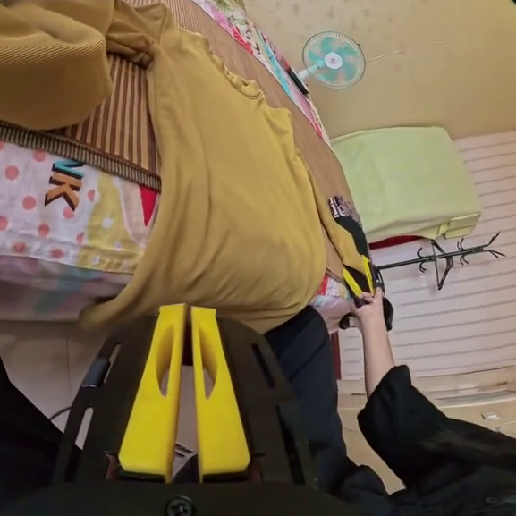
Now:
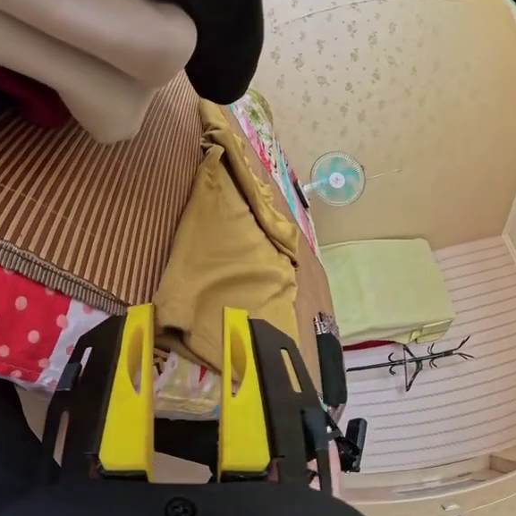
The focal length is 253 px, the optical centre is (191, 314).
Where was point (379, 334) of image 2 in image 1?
[405, 229]
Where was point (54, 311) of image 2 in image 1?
out of view
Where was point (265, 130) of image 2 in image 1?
[237, 15]
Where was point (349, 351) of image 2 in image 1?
[374, 248]
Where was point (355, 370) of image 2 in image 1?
[383, 269]
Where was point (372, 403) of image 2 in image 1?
[404, 304]
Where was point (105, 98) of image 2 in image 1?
moved
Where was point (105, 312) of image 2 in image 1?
out of view
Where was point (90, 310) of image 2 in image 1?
out of view
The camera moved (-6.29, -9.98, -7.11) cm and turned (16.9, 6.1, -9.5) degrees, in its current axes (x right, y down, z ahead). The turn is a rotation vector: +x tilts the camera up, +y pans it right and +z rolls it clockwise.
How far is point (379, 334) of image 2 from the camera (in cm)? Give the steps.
Match in image 1: (405, 229)
Lens distortion: too large to triangulate
Estimated depth ~ 204.4 cm
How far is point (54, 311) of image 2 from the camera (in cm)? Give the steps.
Match in image 1: out of view, so can't triangulate
Estimated depth ~ 15.9 cm
